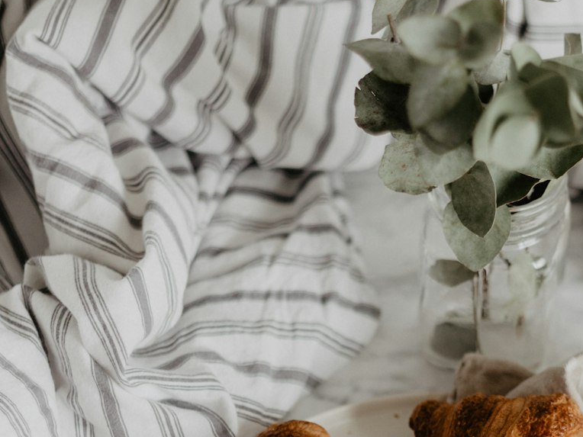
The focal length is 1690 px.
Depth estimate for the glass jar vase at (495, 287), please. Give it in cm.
96.9 cm.
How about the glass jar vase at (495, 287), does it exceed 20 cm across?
Nope.
